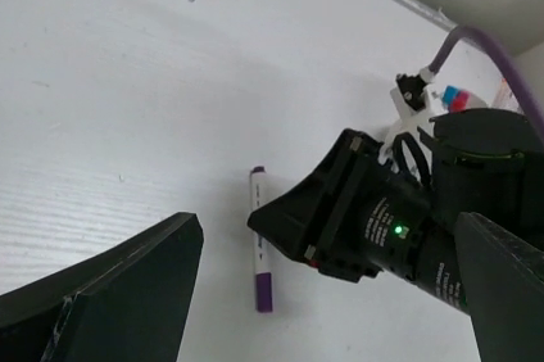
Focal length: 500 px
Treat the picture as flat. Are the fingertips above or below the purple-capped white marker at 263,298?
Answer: above
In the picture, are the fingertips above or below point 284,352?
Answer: above
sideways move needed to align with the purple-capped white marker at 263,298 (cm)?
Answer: 5.8 cm left
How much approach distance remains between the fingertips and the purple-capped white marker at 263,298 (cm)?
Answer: 8.5 cm
